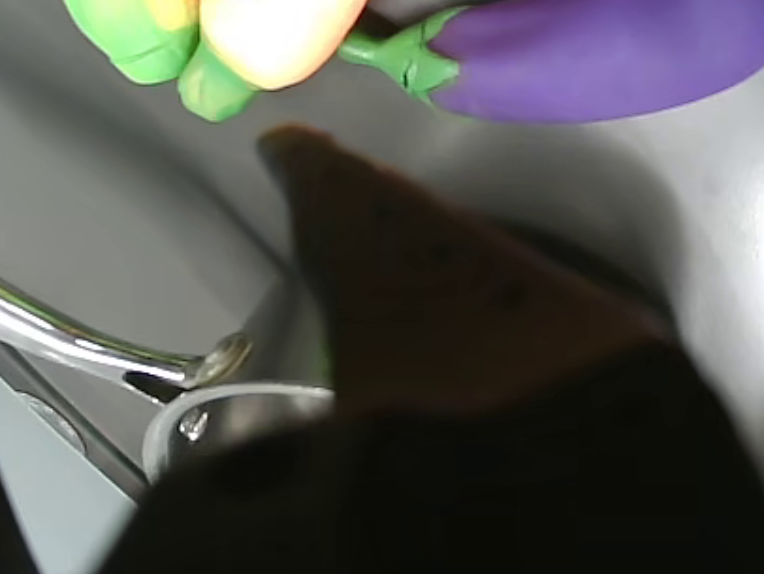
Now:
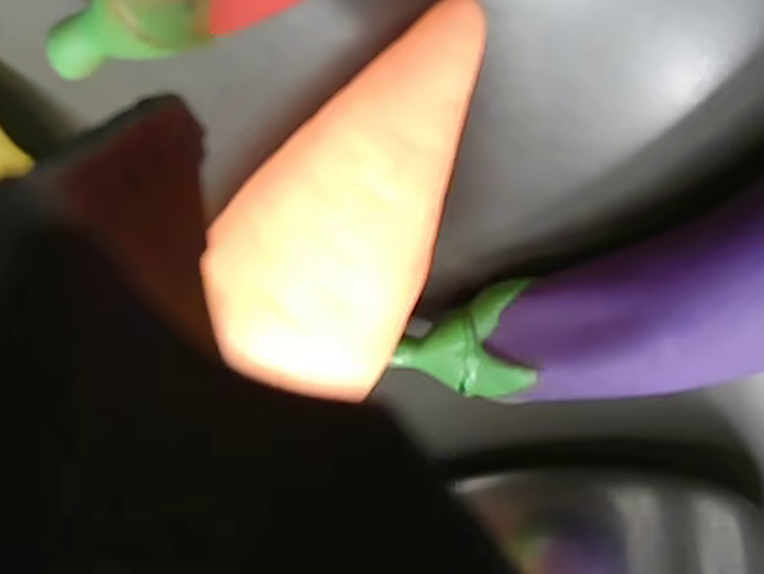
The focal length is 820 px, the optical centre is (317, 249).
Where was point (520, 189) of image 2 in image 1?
out of view
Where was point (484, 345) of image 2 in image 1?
[427, 43]
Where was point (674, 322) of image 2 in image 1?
[564, 29]
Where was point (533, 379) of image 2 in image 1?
[456, 70]
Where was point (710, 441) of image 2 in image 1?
[628, 268]
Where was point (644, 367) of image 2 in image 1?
[539, 68]
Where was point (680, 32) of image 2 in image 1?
out of view
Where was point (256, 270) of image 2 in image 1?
out of view
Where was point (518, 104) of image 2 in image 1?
out of view
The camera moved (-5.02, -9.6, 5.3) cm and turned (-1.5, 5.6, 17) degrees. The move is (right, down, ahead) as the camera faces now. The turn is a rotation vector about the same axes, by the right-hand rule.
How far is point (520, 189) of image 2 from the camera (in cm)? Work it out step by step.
Match in image 1: out of view, so can't triangulate
Estimated depth ≈ 17.9 cm
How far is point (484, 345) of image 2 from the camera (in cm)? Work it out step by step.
Match in image 1: (427, 43)
Lens distortion: too large to triangulate
Estimated depth ≈ 19.0 cm
